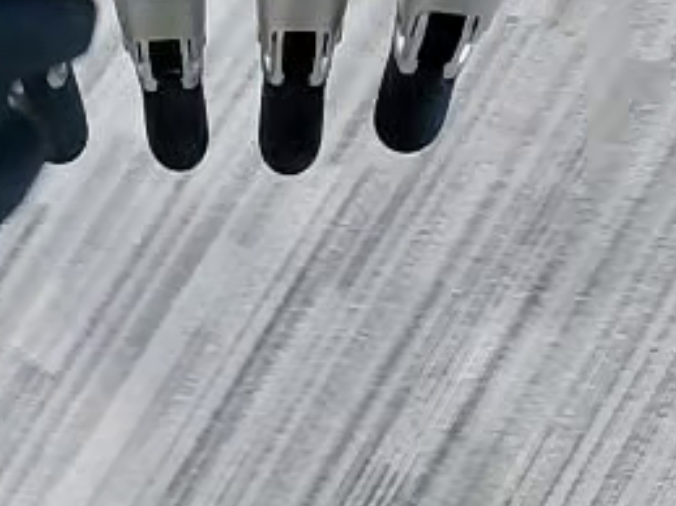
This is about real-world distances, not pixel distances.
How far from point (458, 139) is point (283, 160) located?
581 mm

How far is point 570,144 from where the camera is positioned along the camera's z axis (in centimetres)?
73.4

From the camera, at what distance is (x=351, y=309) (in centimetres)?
70.8

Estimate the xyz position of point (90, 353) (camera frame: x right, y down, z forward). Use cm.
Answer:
(-23.0, 9.2, 73.8)

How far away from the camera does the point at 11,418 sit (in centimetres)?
72.5

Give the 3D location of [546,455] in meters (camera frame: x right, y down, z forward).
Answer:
(0.154, 0.153, 0.636)

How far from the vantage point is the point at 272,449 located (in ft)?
2.200

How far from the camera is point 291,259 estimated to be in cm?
73.7

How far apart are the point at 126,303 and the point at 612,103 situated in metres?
0.450

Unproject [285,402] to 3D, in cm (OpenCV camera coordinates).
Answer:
(-4.4, 12.6, 68.5)

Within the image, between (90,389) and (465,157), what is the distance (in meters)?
0.390

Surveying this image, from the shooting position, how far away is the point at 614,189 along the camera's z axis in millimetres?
711

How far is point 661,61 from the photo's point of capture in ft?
2.458

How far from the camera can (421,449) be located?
65.1 cm

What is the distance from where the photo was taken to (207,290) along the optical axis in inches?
29.15
